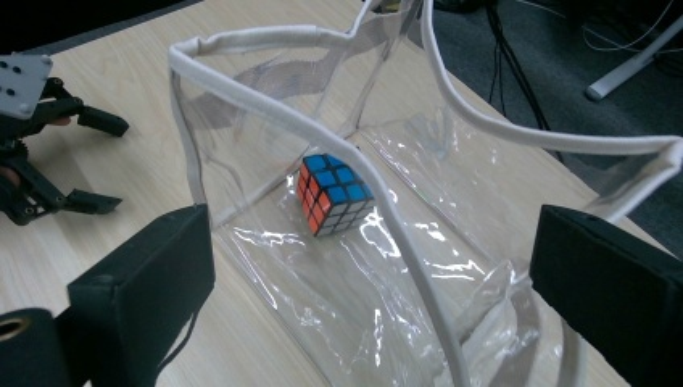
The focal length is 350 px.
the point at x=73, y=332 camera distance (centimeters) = 5.6
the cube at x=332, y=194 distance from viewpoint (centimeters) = 29.5
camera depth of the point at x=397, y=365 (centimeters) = 30.0
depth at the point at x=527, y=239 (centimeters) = 37.4
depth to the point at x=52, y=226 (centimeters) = 31.9
